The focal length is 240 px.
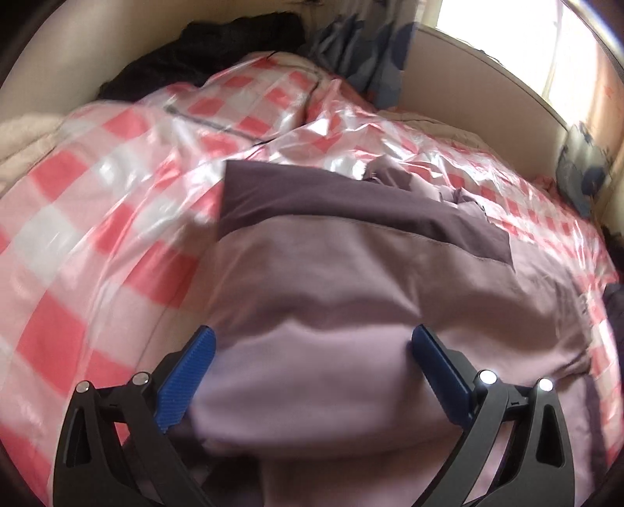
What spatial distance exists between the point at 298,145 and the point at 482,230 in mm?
308

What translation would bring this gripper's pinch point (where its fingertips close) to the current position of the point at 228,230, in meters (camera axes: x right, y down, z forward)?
(-0.051, -0.053, 0.008)

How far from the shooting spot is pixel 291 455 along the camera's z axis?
0.075 meters

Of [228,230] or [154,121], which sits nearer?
[228,230]

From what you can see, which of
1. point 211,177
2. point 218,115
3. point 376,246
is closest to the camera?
point 376,246

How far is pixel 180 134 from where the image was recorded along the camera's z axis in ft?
0.774

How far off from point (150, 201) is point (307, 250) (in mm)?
173

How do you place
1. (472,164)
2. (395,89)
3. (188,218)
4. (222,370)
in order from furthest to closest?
(395,89) > (472,164) > (188,218) > (222,370)

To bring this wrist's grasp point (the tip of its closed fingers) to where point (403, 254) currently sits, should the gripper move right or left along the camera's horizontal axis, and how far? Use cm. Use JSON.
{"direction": "right", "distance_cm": 4.9}

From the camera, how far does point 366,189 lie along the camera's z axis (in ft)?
0.470

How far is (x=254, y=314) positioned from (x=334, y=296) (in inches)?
1.45

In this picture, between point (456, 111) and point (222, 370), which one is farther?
point (456, 111)

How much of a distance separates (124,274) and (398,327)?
18.4 centimetres

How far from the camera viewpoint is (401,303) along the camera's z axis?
10.9 cm

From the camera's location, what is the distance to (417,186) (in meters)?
0.242

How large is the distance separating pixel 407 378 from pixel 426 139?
0.624m

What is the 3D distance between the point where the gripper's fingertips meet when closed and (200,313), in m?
0.083

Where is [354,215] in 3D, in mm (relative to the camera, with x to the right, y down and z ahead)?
(23, -25, 130)

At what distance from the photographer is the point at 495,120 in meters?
0.599

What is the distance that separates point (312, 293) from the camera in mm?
104

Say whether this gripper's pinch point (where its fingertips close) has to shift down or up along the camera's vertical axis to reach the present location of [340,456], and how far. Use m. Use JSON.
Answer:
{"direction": "down", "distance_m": 0.048}

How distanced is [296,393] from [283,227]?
8.1 cm

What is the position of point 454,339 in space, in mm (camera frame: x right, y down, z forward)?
(73, 41, 103)

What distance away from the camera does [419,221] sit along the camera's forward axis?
0.128 m

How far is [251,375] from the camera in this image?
3.50 inches

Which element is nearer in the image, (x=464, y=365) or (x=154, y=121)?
(x=464, y=365)

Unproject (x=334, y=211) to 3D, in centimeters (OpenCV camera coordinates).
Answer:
(1.2, -2.7, 13.0)
